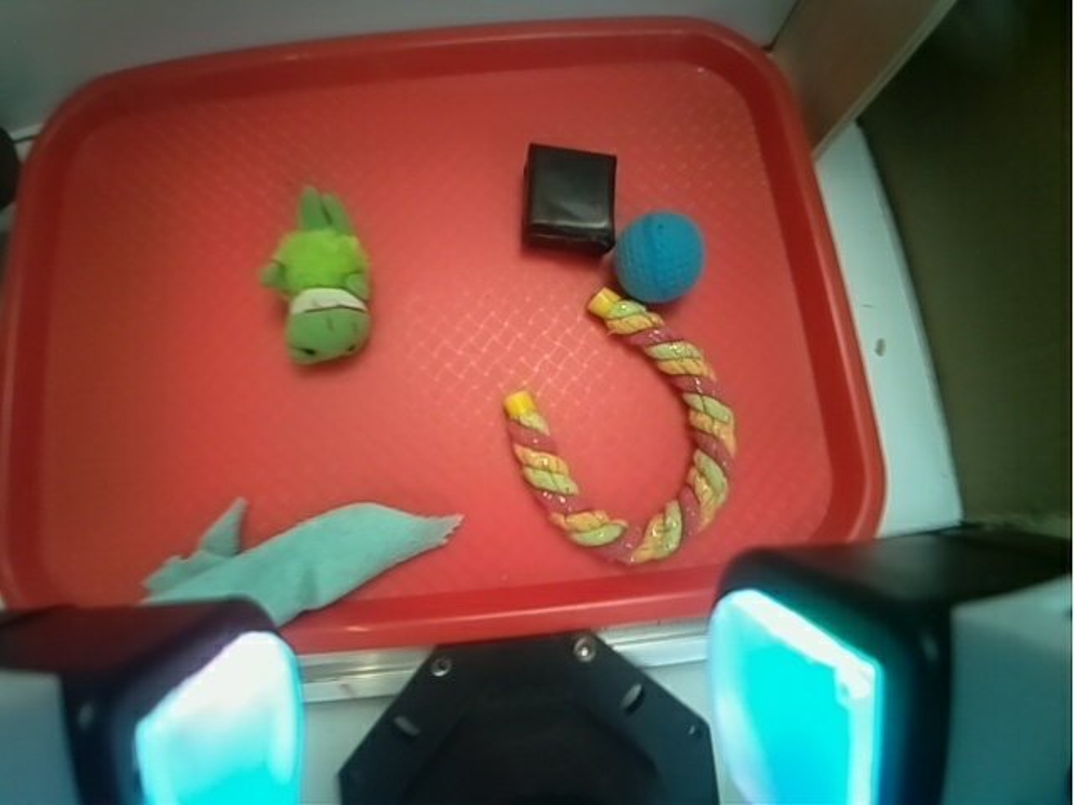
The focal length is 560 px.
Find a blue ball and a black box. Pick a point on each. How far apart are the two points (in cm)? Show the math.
Blue ball: at (658, 255), depth: about 24.2 cm
Black box: at (569, 197), depth: about 25.7 cm
Difference in the image plane: about 4.9 cm
Depth difference = 25.7 - 24.2 = 1.5 cm
Distance = sqrt(difference in the image plane^2 + depth difference^2) = sqrt(4.9^2 + 1.5^2) = 5.1 cm
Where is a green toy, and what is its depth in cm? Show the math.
Pixel: (321, 285)
Edges: (295, 221), (347, 354)
Size in the image = sqrt((347 - 295)^2 + (354 - 221)^2) = 143 px
Real size: about 6.6 cm
Distance = focal length * real size / size in the image = 560 * 6.6 / 143 = 25.8 cm
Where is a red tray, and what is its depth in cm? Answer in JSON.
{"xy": [170, 455], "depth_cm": 25.2}
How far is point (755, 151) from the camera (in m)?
0.291
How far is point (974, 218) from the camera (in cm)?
24.3
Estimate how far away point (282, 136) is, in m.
0.282
